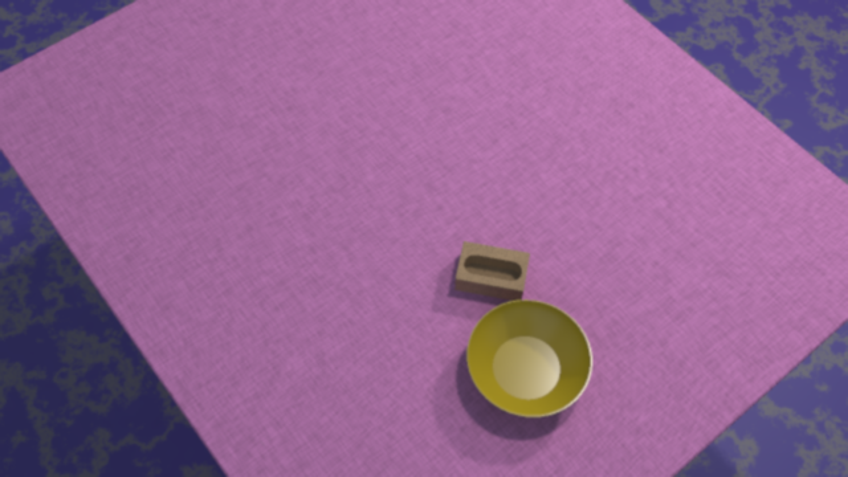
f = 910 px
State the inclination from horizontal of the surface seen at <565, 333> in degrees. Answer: 47 degrees
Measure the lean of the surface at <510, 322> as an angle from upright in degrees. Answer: 45 degrees
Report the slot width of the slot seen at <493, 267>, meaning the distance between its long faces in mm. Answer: 25 mm
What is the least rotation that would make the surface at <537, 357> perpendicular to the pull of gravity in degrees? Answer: 0 degrees
